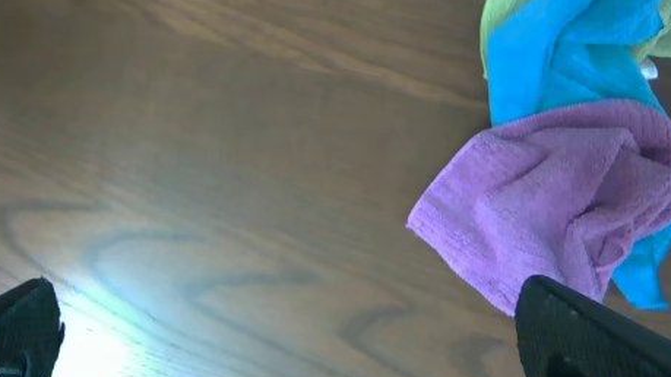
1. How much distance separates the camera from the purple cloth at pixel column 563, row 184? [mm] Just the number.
349
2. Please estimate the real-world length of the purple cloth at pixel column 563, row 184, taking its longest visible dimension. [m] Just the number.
0.189
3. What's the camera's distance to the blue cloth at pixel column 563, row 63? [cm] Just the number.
38.4
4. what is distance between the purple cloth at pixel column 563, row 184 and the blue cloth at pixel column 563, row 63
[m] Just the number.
0.104
